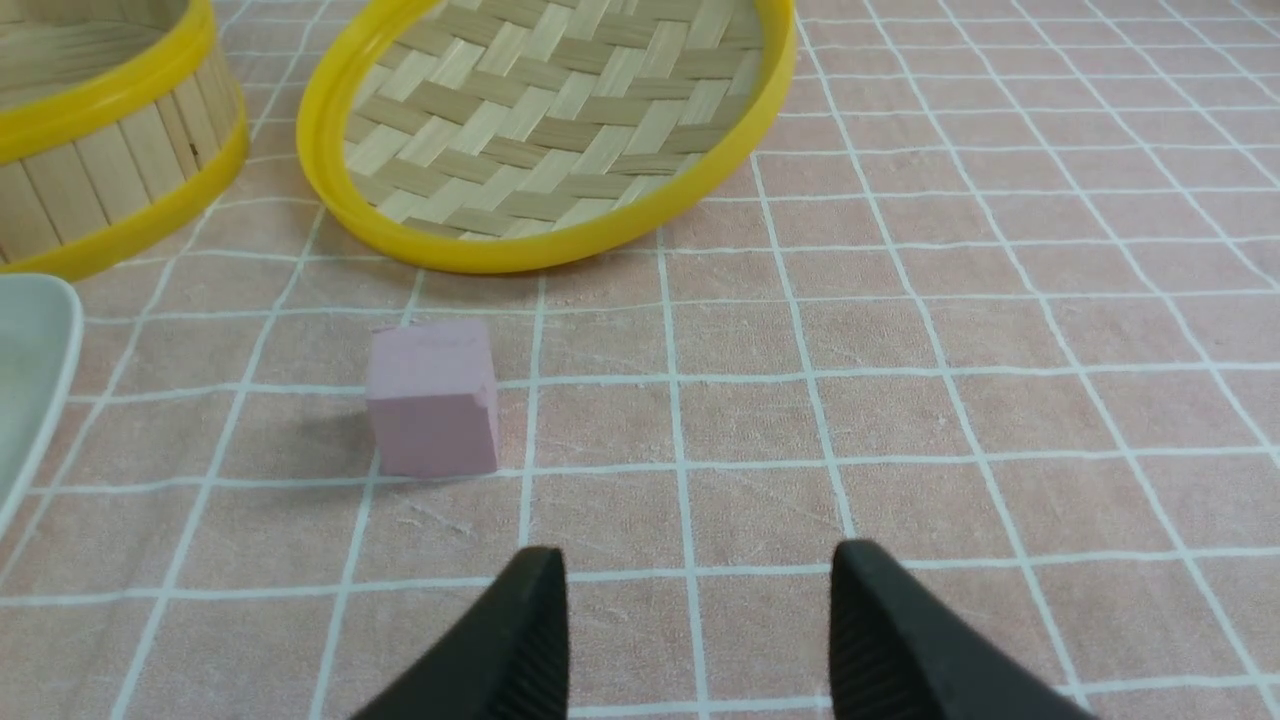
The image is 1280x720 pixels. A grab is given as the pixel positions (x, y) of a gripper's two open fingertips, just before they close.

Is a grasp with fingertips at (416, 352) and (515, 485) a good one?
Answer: Yes

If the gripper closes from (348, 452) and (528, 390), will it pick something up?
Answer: Yes

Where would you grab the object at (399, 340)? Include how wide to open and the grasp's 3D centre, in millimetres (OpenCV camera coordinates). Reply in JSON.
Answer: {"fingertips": [[349, 424], [534, 412]], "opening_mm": 58, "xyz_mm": [-69, 13, 290]}

